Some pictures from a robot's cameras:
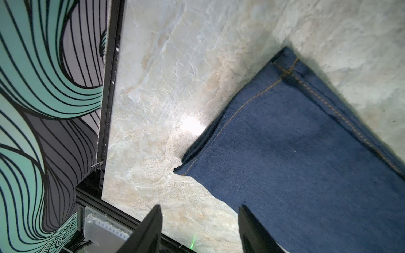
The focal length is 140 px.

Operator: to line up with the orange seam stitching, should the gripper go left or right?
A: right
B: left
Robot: A
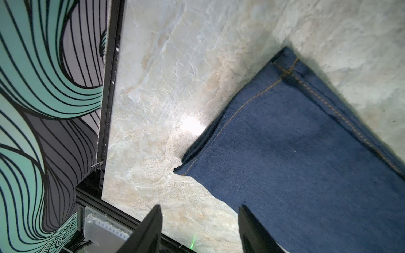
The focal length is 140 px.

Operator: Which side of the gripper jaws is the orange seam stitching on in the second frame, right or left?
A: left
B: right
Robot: B
